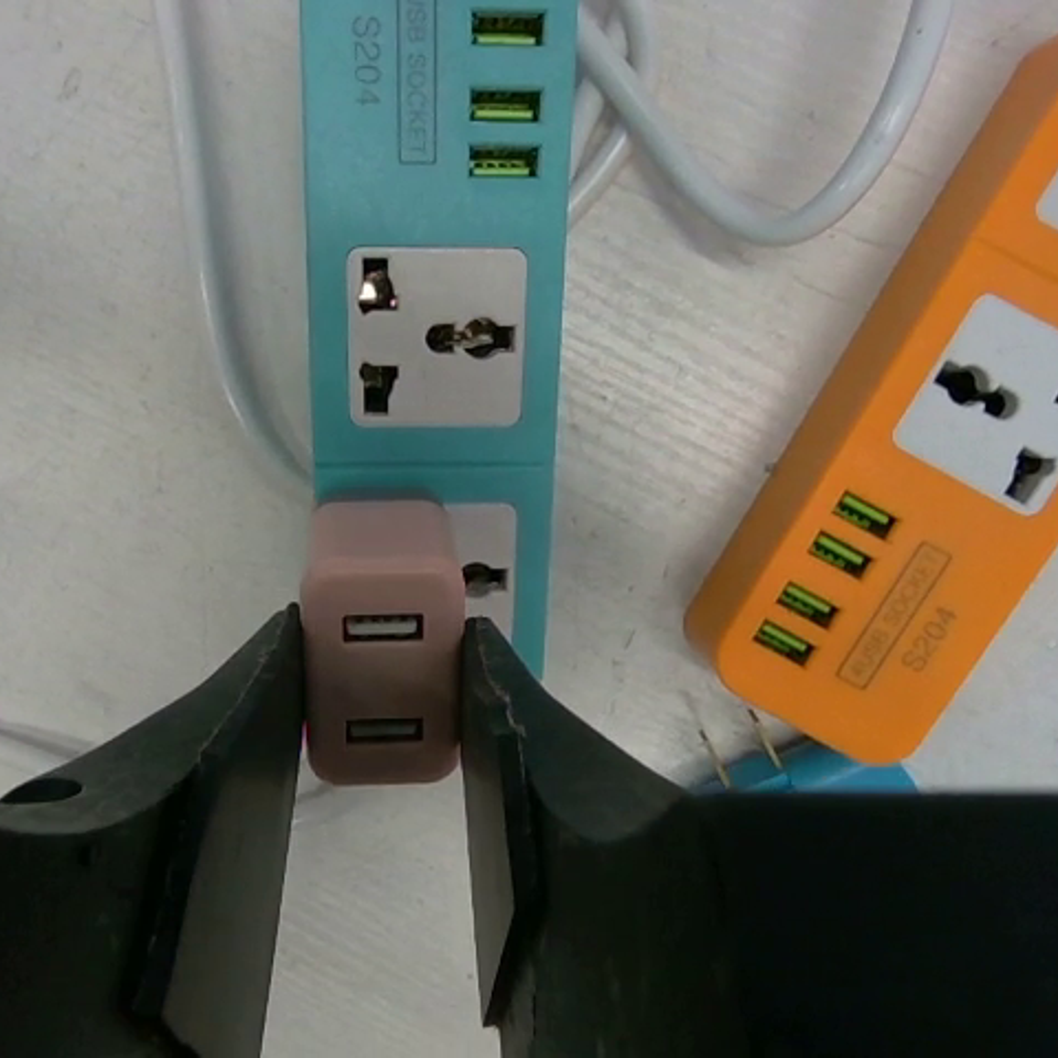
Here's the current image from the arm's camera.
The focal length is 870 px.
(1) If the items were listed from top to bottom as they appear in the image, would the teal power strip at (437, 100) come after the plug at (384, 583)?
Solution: no
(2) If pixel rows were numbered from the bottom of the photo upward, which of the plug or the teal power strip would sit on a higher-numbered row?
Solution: the teal power strip
